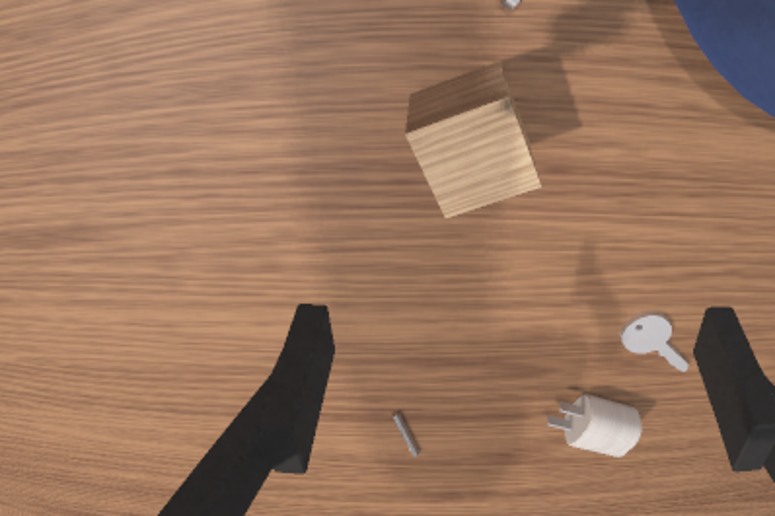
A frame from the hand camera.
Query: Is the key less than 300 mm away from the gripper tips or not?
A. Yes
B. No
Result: A.
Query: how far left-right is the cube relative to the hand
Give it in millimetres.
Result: 11 mm to the left
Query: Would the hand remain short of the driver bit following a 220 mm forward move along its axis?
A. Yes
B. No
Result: B.
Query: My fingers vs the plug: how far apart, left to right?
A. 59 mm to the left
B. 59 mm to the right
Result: B.
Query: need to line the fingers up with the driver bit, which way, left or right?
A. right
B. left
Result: B.
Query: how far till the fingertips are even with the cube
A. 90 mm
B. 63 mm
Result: A.
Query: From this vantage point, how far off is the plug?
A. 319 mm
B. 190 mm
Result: A.
